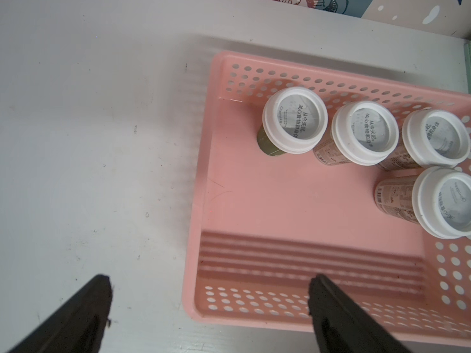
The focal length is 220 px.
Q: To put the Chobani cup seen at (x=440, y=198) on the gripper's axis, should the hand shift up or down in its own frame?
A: Down.
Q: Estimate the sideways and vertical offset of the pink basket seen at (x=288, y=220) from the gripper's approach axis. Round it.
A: Right by 0.10 metres, down by 0.11 metres.
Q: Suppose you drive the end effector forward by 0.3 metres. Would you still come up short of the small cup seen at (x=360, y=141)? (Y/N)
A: N.
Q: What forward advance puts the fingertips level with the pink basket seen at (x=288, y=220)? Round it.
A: 0.16 metres.
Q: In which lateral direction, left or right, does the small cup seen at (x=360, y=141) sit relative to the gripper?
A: Right.
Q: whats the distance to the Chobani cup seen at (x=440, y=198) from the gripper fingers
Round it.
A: 0.29 metres.
